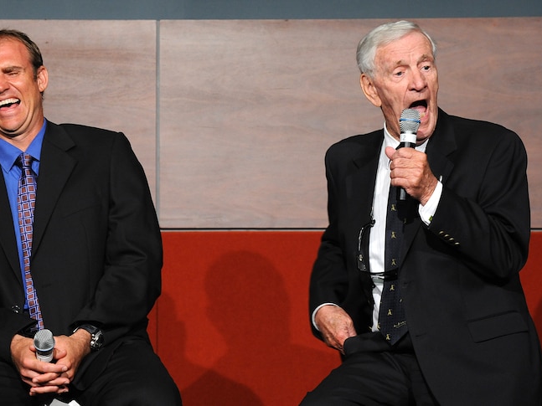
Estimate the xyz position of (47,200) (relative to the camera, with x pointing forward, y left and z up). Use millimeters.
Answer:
(4565, 563, 6)

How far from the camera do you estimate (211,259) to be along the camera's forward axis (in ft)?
20.2

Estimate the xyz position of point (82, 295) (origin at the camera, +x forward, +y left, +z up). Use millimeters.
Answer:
(4539, 472, -231)

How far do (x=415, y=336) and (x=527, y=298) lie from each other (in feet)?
6.54

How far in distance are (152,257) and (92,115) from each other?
1.82m

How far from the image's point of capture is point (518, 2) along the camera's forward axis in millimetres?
6810

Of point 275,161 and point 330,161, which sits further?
point 275,161

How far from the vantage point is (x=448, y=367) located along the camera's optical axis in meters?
4.11

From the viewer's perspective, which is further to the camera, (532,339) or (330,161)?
(330,161)

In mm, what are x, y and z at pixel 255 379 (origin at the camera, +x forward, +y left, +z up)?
(6047, 50, -589)

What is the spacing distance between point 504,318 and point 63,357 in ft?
3.33

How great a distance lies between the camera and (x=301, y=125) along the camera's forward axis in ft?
20.8

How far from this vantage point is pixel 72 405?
13.5ft

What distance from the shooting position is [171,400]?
4.13 m

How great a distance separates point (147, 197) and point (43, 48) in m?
1.70

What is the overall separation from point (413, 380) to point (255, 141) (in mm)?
2233

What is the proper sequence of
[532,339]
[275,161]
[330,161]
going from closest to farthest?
[532,339], [330,161], [275,161]

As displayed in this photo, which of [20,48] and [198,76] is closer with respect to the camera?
[20,48]

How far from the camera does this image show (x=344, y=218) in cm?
465

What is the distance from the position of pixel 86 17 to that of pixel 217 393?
1.61m

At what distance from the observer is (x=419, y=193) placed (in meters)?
3.93

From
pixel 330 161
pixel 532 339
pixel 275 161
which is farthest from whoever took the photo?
pixel 275 161

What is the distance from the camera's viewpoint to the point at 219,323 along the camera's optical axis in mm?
6142
